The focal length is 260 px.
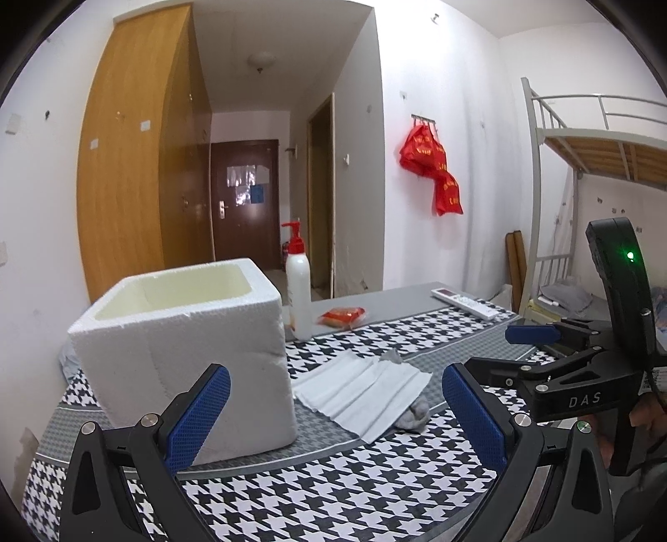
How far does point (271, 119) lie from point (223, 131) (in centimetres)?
75.4

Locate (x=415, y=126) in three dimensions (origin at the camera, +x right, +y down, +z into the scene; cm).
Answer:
(49.4, -101.2, 130.4)

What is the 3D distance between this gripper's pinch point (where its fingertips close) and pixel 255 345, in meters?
0.07

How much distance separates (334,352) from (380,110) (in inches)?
58.65

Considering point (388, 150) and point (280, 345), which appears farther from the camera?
point (388, 150)

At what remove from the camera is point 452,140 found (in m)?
1.44

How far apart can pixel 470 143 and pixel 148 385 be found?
84.02 inches

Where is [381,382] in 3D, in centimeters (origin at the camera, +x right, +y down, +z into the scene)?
(5.6, 11.3, 29.6)

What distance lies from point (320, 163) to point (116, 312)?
2.81 metres

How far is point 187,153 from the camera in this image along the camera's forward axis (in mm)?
1650

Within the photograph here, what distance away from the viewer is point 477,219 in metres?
1.72

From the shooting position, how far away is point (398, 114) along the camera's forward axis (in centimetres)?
126.3

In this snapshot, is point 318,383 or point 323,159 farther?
point 323,159

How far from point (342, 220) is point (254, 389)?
6.420 ft

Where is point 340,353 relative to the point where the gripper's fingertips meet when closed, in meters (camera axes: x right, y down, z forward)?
(0.007, 0.062, 0.253)

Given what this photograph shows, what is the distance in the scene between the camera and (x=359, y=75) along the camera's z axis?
4.464ft

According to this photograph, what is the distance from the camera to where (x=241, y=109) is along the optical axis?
293.2 centimetres

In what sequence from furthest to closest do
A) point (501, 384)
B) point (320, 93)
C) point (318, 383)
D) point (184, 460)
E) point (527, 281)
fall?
point (320, 93)
point (527, 281)
point (318, 383)
point (501, 384)
point (184, 460)

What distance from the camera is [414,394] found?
0.27 metres

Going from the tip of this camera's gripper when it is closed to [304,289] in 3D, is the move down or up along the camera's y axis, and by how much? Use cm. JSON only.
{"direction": "up", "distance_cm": 3.6}

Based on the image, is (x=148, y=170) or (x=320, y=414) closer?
(x=320, y=414)

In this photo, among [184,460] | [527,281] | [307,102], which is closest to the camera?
[184,460]

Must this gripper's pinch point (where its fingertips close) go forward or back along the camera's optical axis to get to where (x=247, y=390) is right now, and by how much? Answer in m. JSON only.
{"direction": "forward", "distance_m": 0.053}

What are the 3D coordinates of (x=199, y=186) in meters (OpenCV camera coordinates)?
(-1.504, -1.147, 2.382)

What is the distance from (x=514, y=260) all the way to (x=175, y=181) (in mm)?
2812

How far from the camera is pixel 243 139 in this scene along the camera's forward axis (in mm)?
3162

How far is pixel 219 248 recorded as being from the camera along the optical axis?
11.588 ft
